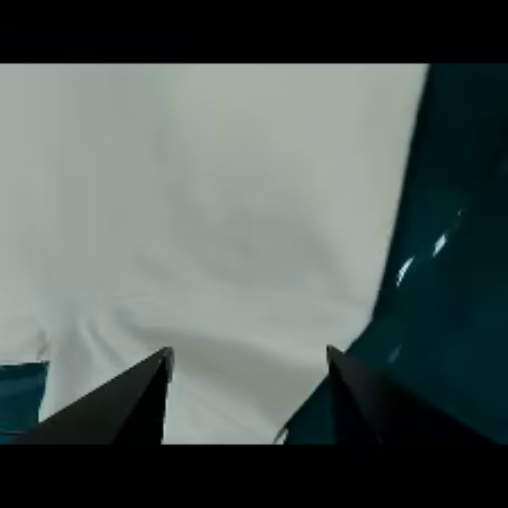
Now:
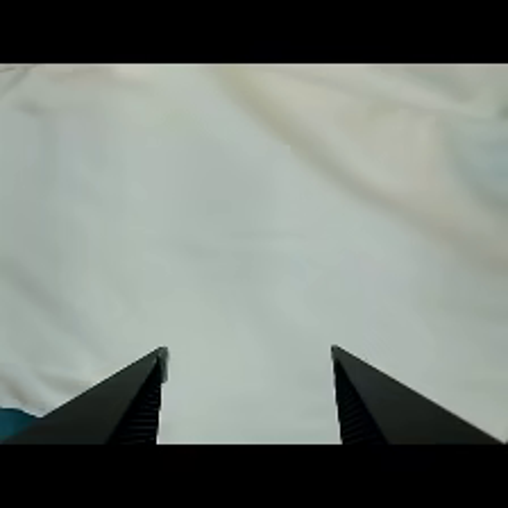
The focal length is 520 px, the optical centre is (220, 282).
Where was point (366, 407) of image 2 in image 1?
on the gripper
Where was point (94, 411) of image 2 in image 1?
on the gripper
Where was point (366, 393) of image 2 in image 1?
on the gripper
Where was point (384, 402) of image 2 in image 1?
on the gripper
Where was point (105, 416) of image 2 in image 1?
on the gripper
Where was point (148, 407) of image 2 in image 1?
on the gripper
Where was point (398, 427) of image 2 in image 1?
on the gripper
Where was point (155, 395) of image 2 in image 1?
on the gripper
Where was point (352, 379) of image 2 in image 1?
on the gripper
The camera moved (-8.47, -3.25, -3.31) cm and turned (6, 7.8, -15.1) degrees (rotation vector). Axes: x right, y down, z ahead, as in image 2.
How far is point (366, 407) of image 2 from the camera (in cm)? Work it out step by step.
Match in image 1: it moves with the camera, so can't triangulate
Depth ≈ 13.0 cm
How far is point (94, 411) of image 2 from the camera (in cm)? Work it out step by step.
Match in image 1: it moves with the camera, so can't triangulate
Depth ≈ 12.0 cm
